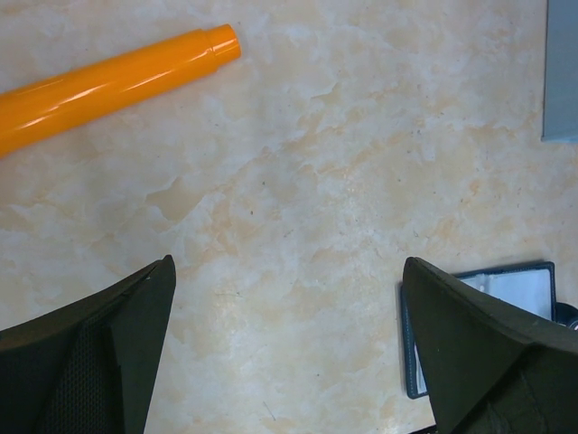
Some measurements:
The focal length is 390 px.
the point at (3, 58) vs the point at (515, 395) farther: The point at (3, 58)
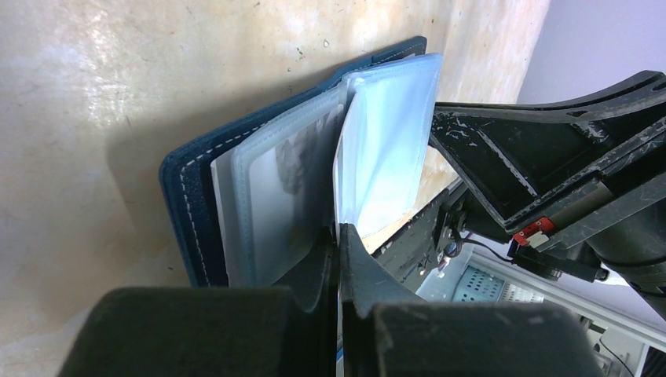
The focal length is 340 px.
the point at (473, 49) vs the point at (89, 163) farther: The point at (473, 49)
